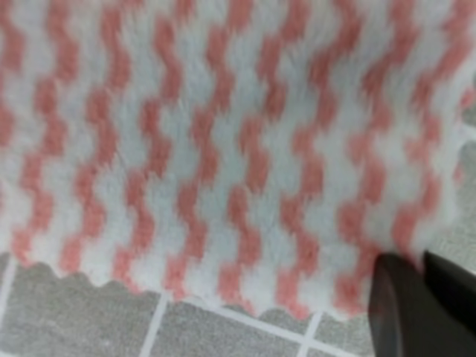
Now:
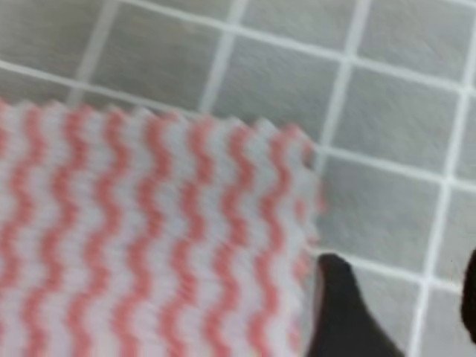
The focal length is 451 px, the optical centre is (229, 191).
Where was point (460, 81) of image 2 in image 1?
out of view
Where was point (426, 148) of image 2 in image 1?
out of view
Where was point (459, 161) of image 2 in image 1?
out of view
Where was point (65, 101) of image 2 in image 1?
out of view
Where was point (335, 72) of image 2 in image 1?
out of view
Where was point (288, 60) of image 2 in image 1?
out of view
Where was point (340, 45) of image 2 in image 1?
out of view
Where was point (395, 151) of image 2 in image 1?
out of view
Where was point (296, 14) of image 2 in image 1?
out of view
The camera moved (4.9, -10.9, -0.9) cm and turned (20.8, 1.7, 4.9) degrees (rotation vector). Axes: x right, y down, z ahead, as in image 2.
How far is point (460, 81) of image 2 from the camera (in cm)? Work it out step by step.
In image 1: out of view, so can't triangulate
Depth by eye ≈ 17.8 cm
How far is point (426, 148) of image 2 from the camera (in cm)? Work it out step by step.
In image 1: out of view, so can't triangulate
Depth by eye ≈ 17.3 cm
